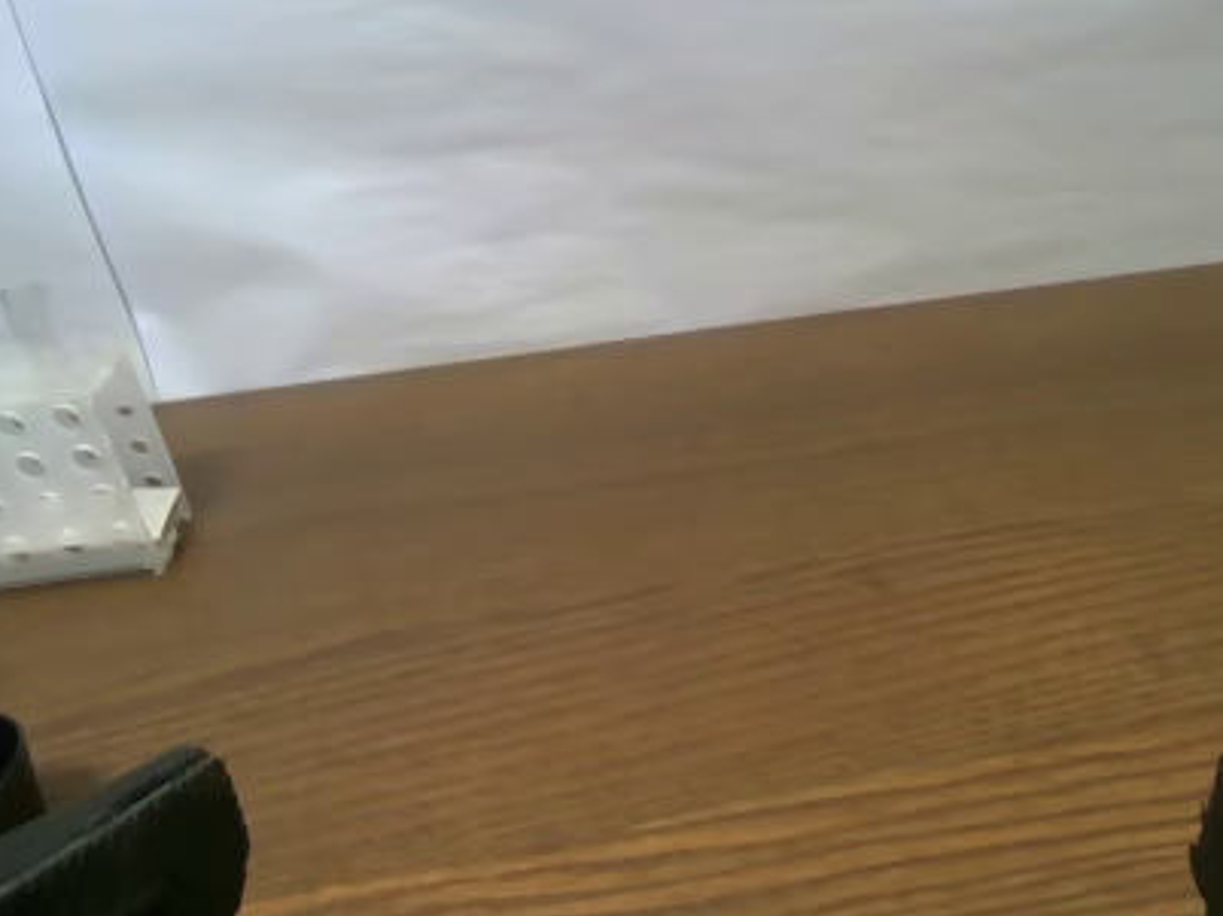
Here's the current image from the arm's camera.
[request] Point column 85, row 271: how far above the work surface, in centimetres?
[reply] 8.1 centimetres.
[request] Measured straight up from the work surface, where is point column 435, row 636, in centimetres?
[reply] 0.0 centimetres.
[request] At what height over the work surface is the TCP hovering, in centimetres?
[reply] 16.9 centimetres.
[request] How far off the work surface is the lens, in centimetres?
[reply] 24.5 centimetres.
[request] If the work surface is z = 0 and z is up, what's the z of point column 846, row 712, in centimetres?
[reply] 0.0 centimetres.
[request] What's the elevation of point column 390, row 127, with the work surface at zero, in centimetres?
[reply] 14.0 centimetres.
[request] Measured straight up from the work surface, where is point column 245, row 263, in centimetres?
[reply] 7.4 centimetres.
